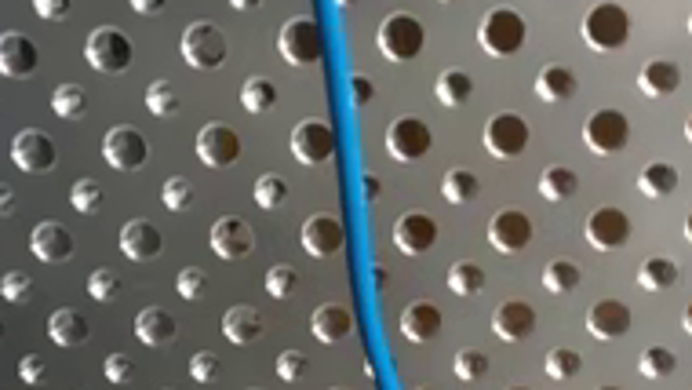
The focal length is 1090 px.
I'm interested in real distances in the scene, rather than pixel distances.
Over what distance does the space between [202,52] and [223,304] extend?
0.054 meters

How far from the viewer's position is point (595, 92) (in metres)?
0.216

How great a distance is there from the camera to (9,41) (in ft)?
0.784

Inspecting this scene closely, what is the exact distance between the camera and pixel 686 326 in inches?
8.87

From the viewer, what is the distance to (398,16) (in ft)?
0.725

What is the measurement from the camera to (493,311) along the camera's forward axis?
0.232m

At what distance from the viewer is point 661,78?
0.710ft

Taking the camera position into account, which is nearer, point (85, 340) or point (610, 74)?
point (610, 74)

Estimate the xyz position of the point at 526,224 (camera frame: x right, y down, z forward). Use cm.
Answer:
(3.8, 0.6, 23.1)

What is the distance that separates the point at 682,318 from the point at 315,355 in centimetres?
8.0

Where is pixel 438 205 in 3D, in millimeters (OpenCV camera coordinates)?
(19, 2, 229)

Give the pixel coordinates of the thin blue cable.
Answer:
[351, 162]

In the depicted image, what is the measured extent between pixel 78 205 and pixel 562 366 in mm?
111

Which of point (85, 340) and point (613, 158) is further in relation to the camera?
point (85, 340)

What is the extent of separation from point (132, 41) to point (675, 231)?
117 mm

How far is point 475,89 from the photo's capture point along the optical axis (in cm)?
22.1

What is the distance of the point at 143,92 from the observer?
0.767 feet
